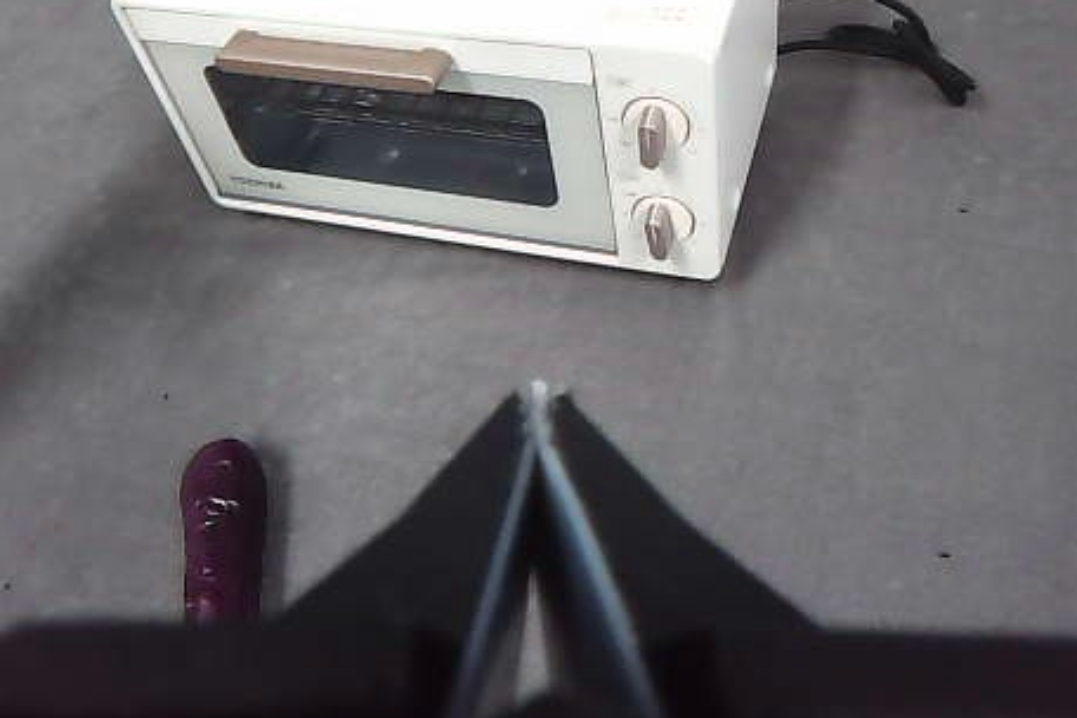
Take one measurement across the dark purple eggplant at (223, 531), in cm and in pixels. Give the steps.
Real size ≈ 4.0 cm
Opposite edges: (185, 531), (263, 531)
Apparent size = 263 - 185 = 78 px
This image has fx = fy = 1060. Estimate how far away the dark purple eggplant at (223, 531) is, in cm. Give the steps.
Depth = focal length × real size / apparent size = 1060 × 4.0 / 78 = 54.4 cm
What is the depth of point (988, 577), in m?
0.538
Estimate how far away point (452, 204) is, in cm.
68.3
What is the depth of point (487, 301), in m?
0.699
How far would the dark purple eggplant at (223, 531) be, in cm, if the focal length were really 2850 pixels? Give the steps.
Depth = focal length × real size / apparent size = 2850 × 4.0 / 78 = 146.2 cm
